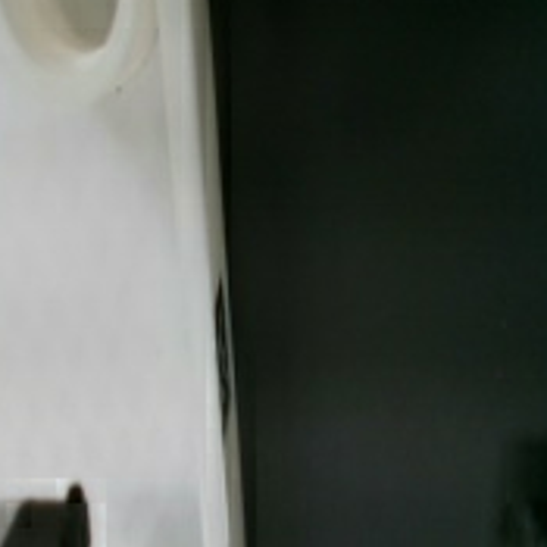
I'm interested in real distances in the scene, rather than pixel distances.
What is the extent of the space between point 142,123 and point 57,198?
0.089ft

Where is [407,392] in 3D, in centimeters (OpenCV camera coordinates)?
(4.0, 2.0, 14.6)

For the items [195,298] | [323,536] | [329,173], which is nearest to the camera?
[195,298]

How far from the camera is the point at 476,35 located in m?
0.128

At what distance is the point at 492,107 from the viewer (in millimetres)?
131

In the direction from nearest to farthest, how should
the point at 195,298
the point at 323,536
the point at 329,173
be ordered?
1. the point at 195,298
2. the point at 329,173
3. the point at 323,536

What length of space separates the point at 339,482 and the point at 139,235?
7.3cm

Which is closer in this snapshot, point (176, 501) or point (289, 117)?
point (289, 117)

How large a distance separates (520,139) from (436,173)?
2.2 centimetres

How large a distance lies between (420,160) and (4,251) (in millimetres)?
116

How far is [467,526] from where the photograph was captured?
15.5cm

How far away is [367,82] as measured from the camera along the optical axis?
13.0 cm

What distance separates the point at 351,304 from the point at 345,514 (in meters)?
0.039

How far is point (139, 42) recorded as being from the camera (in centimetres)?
11.2

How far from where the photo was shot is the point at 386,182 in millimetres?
135

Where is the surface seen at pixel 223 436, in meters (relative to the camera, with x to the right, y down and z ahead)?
(-0.012, 0.022, 0.120)

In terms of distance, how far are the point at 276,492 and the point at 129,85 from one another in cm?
8.0

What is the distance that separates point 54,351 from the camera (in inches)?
5.68

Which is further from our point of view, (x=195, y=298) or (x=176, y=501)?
(x=176, y=501)

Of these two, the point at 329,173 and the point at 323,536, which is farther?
the point at 323,536

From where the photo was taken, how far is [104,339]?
143 mm

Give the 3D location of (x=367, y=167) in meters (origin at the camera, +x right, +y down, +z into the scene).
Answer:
(0.025, -0.016, 0.134)

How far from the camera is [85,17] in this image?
0.410 feet
